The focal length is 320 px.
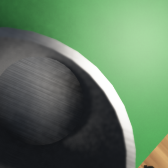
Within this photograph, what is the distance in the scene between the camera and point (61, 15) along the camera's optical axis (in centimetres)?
19.4

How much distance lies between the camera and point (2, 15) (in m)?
0.193

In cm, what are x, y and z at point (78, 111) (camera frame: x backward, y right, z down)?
(-19.9, -0.3, 1.7)

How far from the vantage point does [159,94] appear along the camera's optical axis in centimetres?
20.2

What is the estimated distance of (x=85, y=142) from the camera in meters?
0.170

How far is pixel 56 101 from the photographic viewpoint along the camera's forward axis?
198mm

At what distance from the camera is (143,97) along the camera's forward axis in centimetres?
20.2

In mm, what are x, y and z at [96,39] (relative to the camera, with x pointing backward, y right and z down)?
(-196, 8, -28)

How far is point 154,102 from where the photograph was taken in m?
0.203

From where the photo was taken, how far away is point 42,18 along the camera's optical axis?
0.194m

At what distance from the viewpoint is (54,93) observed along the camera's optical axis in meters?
0.197

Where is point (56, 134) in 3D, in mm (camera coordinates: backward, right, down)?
(-201, -17, 32)
